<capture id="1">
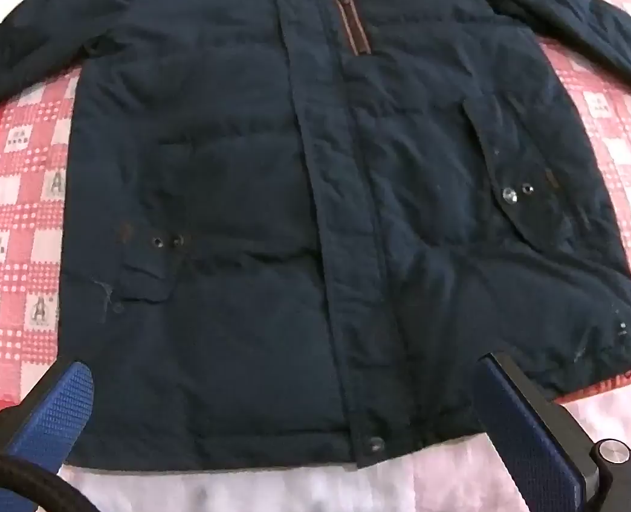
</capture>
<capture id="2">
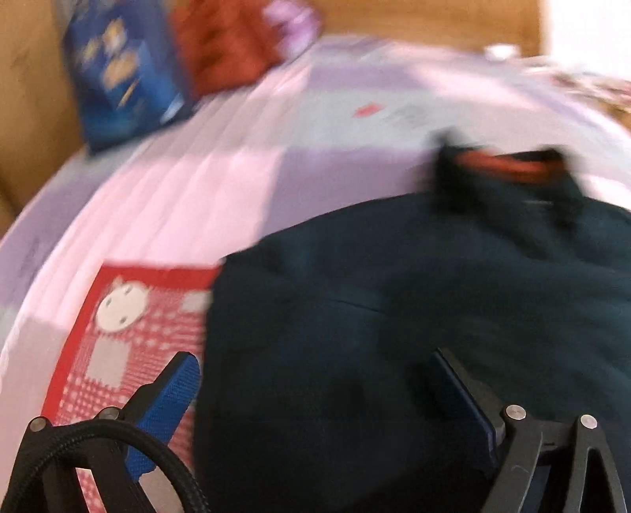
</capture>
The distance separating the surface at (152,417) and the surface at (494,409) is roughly 4.5 in.
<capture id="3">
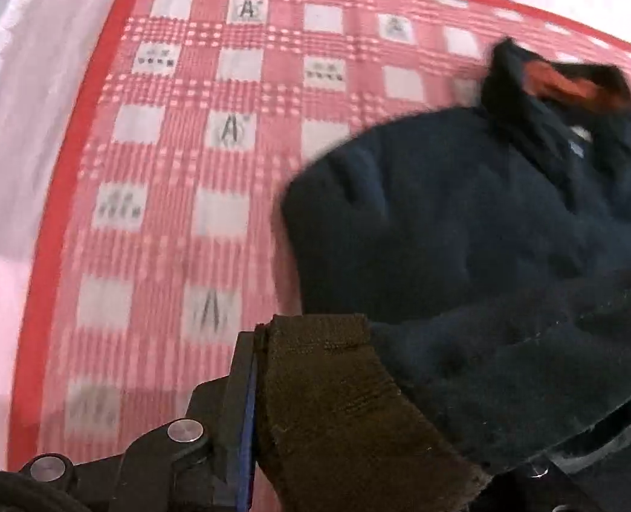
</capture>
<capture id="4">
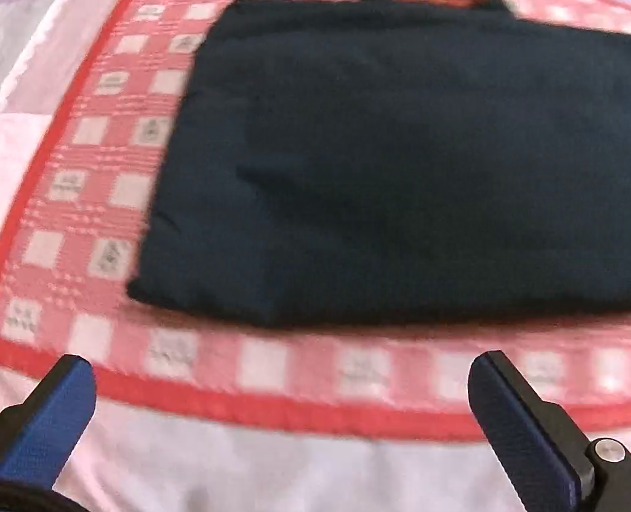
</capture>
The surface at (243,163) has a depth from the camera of 12.4 in.
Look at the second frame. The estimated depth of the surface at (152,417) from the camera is 2.3 in.
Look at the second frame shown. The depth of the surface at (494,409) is 2.3 in.
